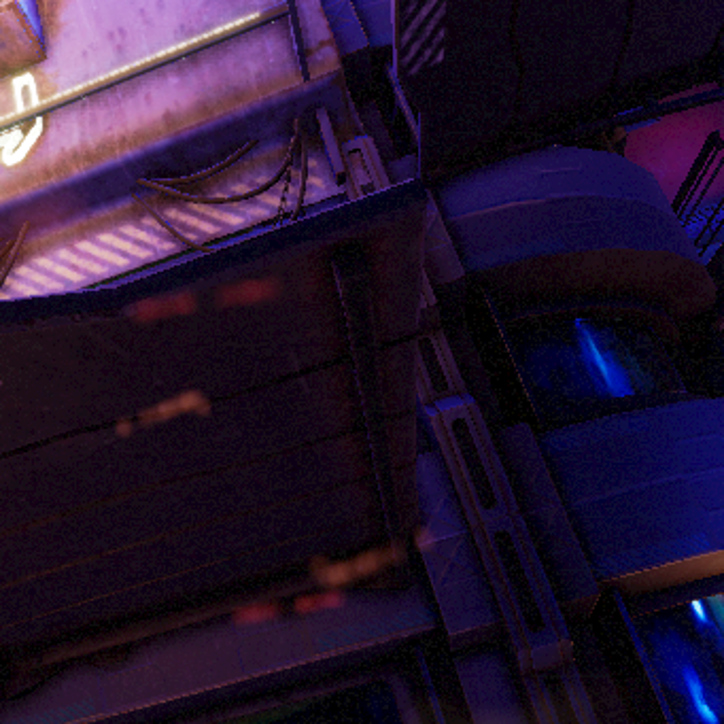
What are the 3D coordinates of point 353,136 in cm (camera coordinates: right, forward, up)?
(-16, 731, 216)

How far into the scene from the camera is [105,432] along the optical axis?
265cm

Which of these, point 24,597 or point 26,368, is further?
point 24,597

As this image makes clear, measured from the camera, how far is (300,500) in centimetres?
432

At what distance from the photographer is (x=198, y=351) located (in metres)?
2.32

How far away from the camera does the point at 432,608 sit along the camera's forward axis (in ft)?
18.1

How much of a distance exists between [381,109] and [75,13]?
11.3 ft

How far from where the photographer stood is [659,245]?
7.75 m

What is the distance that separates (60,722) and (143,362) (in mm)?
4725

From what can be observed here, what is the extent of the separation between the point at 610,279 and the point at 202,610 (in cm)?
529

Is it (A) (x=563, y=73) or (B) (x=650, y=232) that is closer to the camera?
(A) (x=563, y=73)

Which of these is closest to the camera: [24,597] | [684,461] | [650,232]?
[24,597]

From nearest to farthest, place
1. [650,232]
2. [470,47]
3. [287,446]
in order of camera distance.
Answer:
[287,446], [470,47], [650,232]

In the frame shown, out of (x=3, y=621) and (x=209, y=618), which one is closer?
(x=3, y=621)

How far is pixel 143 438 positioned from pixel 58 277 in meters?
4.83

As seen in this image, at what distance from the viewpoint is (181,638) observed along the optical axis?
18.0 ft

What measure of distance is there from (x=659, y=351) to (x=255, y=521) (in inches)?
226

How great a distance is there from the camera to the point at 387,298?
8.04 feet

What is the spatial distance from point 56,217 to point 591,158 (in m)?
5.61

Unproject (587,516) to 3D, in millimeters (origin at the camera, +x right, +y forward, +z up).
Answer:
(1802, 5807, -1321)

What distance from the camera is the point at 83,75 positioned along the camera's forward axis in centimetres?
693

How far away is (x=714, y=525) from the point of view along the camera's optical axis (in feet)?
19.5

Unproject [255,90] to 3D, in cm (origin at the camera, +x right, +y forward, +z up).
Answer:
(-104, 670, 244)
